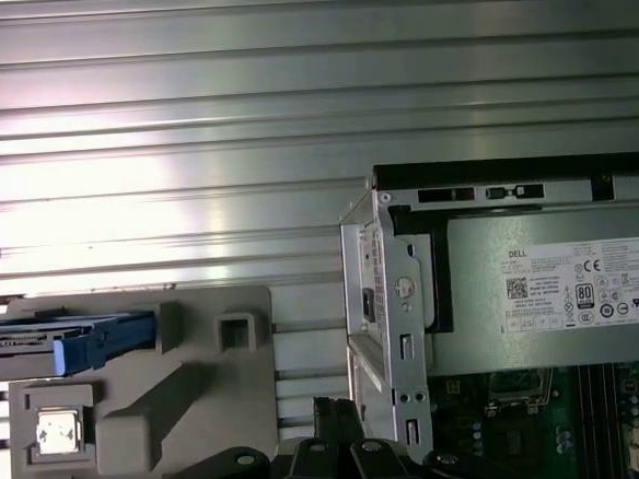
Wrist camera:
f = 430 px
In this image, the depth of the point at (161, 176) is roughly 36.9 cm.
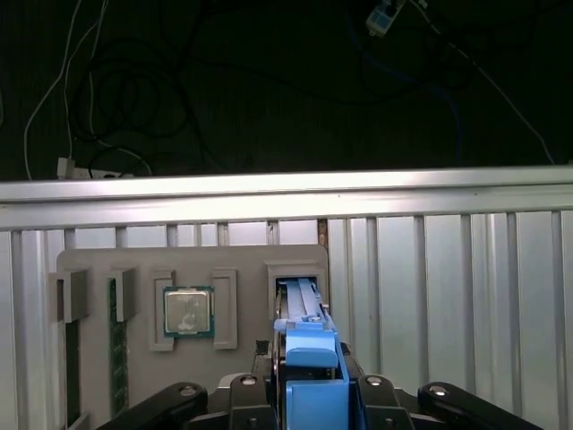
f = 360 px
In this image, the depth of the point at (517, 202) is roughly 29.5 cm.
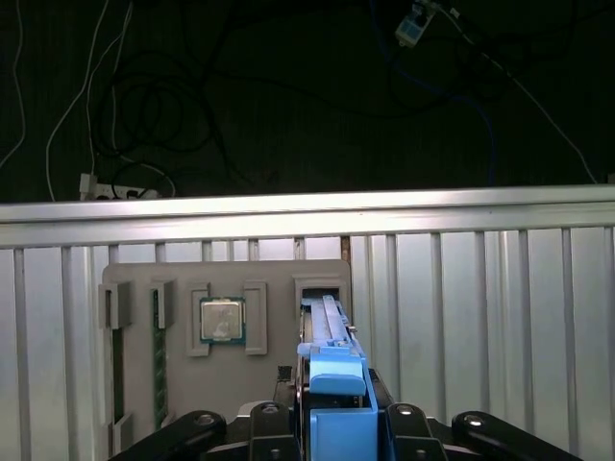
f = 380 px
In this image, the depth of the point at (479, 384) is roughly 33.6 cm.
